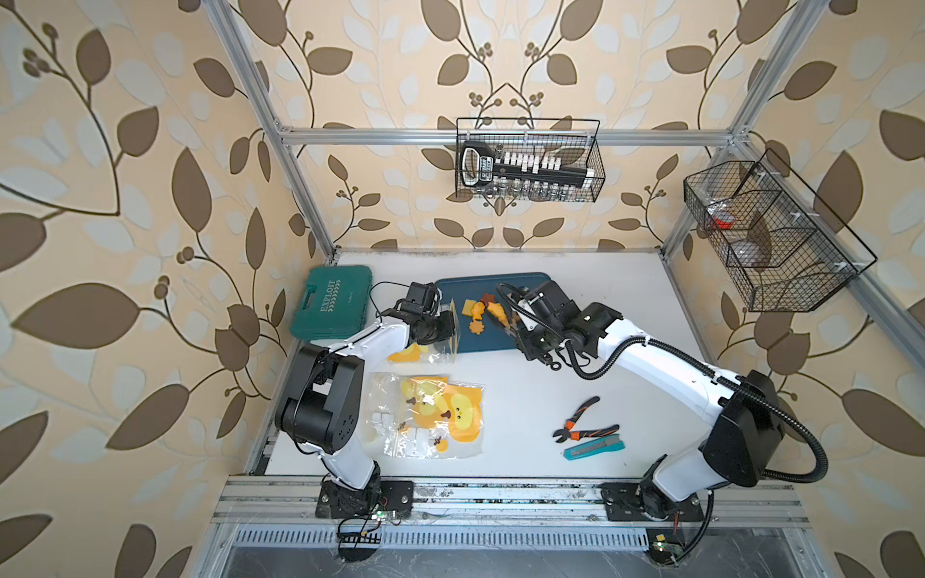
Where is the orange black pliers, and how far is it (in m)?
(568, 432), 0.839 m
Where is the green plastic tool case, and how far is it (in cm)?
(335, 299), 103.6 cm
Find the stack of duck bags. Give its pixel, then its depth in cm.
(421, 416), 85.4 cm
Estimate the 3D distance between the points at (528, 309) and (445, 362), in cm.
35.5
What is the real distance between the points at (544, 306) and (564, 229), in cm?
62.9
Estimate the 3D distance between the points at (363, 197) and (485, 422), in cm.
75.4
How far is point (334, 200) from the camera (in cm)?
111.5
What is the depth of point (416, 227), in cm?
119.6
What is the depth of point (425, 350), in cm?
92.8
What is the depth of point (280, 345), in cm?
99.3
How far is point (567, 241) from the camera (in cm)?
124.0
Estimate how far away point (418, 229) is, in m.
1.203
